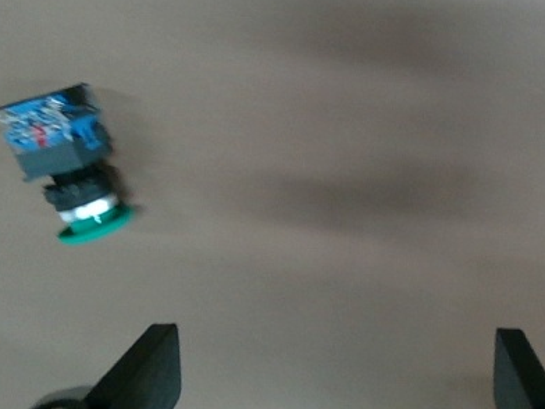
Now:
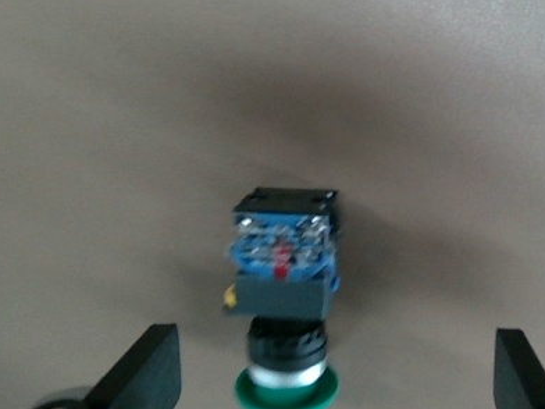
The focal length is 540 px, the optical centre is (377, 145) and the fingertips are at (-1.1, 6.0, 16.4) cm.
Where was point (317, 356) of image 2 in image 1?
[97, 195]
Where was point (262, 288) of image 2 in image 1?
[37, 157]
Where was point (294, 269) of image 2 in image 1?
[49, 137]
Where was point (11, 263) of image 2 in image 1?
out of view
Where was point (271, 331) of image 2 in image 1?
[59, 184]
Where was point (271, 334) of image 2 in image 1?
[58, 186]
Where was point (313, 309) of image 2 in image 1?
[77, 161]
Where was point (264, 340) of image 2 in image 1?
[53, 191]
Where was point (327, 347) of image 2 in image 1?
[113, 187]
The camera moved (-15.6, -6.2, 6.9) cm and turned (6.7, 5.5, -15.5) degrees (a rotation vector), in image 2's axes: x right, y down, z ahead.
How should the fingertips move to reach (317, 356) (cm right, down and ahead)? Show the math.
Match in image 1: (97, 195)
Lens distortion: small
Without the rotation = (97, 195) rotated by (-6.7, -5.5, 15.5) degrees = (13, 174)
Disparity in x = 13 - 317 = -304 px
Pixels from centre = 13 - 377 = -364 px
Depth = (focal length * move right - pixels from centre * move ahead) / disparity = (540 * (-15.6) - (-364) * 6.9) / (-304) = (-8424 - (-2511.6)) / (-304) = -5912.4 / (-304) = 19.4 cm
Right of the camera = (x - centre x) * depth / focal length = (317 - 377) * 19.4 / 540 = -2.2 cm
Down from the camera = (y - centre y) * depth / focal length = (356 - 145) * 19.4 / 540 = 7.6 cm
From the fingertips = (right, down, depth) - fingertips = (-2.2, 7.6, 19.4) - (-1.1, 6.0, 16.4) = (-1.1, 1.6, 3.0) cm
If I closed now, would that point be between the fingertips? no
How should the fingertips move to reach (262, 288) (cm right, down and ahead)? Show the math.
Match in image 1: (37, 157)
Lens distortion: small
Without the rotation = (37, 157) rotated by (-6.7, -5.5, 15.5) degrees = (-38, 118)
Disparity in x = -38 - 262 = -300 px
Pixels from centre = -38 - 377 = -415 px
Depth = (focal length * move right - pixels from centre * move ahead) / disparity = (540 * (-15.6) - (-415) * 6.9) / (-300) = (-8424 - (-2863.5)) / (-300) = -5560.5 / (-300) = 18.5 cm
Right of the camera = (x - centre x) * depth / focal length = (262 - 377) * 18.5 / 540 = -3.9 cm
Down from the camera = (y - centre y) * depth / focal length = (288 - 145) * 18.5 / 540 = 4.9 cm
From the fingertips = (right, down, depth) - fingertips = (-3.9, 4.9, 18.5) - (-1.1, 6.0, 16.4) = (-2.8, -1.1, 2.1) cm
If I closed now, would that point be between the fingertips? no
